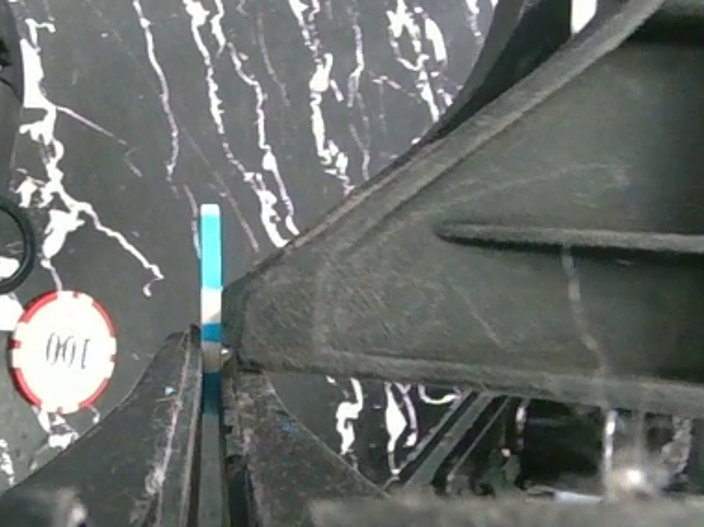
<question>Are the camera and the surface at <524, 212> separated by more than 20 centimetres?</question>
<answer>no</answer>
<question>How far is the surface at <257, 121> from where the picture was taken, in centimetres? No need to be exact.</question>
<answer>~34 centimetres</answer>
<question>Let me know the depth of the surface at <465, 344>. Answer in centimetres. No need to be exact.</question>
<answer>~12 centimetres</answer>
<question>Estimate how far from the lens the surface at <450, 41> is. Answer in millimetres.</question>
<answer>~482 millimetres</answer>
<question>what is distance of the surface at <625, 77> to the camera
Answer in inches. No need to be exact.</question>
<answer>~5 inches</answer>
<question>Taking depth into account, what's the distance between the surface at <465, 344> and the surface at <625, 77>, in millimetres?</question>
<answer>~45 millimetres</answer>
